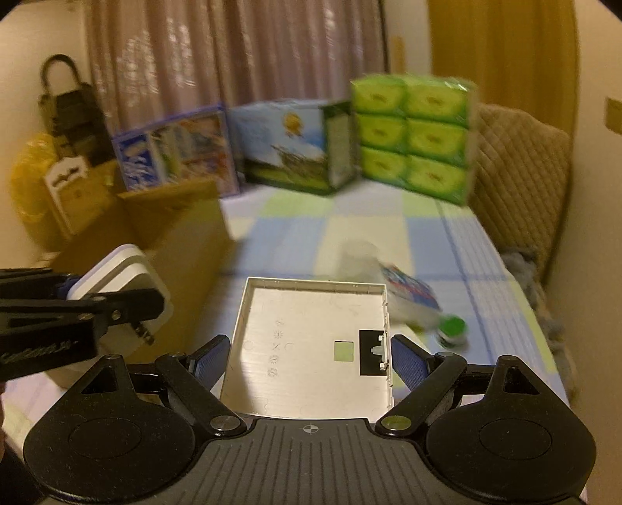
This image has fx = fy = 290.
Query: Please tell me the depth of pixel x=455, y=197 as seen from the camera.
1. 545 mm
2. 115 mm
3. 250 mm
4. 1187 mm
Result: 1
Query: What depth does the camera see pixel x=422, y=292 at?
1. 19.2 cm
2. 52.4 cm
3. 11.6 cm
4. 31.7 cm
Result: 4
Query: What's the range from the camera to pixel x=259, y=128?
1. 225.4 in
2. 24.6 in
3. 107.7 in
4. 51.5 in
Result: 2
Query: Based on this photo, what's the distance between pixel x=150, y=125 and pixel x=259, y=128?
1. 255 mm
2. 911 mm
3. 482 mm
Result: 1
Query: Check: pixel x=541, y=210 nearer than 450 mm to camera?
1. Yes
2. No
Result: 2
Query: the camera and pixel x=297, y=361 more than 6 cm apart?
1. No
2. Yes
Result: 2
